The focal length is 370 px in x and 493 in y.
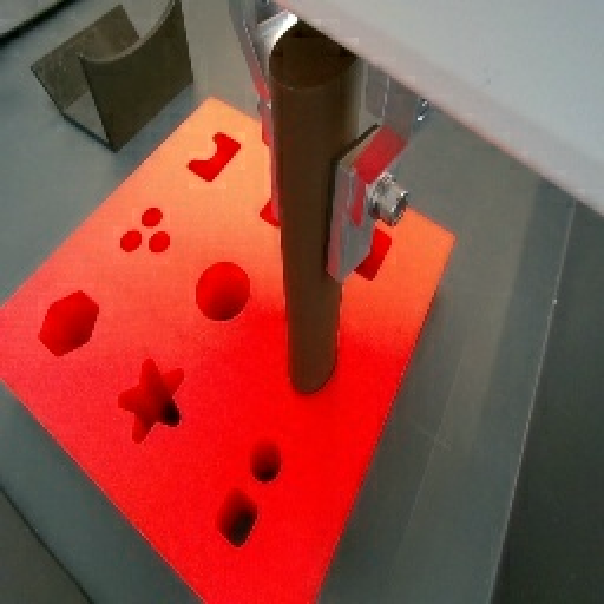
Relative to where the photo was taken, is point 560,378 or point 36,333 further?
point 560,378

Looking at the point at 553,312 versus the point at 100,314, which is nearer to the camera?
the point at 100,314

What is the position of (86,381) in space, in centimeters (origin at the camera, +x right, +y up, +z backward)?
(-12.0, -3.3, -21.1)

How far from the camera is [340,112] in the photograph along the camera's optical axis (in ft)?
0.337

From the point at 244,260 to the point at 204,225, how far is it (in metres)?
0.039

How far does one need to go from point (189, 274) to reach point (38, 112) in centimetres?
29.5

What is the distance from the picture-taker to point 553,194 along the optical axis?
35.5 cm

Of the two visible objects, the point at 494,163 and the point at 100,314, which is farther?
the point at 494,163

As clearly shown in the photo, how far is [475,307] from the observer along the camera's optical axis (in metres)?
0.297

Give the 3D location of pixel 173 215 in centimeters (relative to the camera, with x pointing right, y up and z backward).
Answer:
(-8.8, 4.8, -26.8)

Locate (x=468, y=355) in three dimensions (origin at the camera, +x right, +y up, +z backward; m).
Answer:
(0.132, -0.029, -0.279)

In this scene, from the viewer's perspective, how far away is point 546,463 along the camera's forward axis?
0.744 ft

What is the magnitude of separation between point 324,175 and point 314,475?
124mm

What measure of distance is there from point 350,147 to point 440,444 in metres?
0.192

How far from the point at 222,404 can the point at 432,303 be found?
0.598 ft

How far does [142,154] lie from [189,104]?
74 millimetres

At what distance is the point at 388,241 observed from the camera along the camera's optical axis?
0.266 meters

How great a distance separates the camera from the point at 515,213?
0.343 m

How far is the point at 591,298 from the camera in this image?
0.263 m

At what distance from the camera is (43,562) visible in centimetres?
20.8

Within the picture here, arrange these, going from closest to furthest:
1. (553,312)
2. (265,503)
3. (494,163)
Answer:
(265,503) → (553,312) → (494,163)

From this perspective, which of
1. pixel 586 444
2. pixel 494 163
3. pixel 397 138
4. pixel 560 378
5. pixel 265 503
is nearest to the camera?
pixel 397 138

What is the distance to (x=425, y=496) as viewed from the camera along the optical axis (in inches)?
9.26
